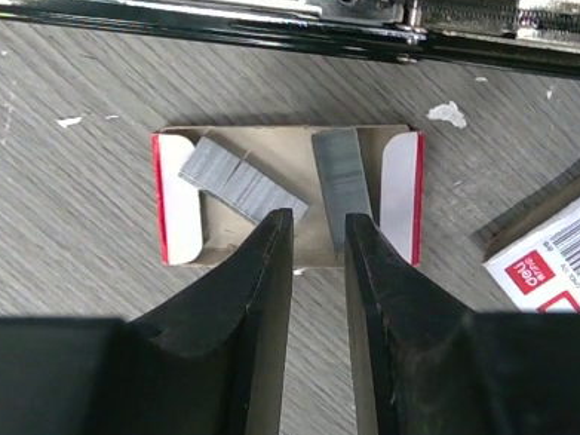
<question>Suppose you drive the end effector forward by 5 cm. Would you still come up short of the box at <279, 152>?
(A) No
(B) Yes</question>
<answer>(A) No</answer>
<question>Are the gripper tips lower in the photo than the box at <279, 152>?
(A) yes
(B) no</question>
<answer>(A) yes</answer>
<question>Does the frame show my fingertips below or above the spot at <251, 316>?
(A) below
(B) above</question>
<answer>(B) above</answer>
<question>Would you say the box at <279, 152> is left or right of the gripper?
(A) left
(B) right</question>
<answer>(A) left</answer>
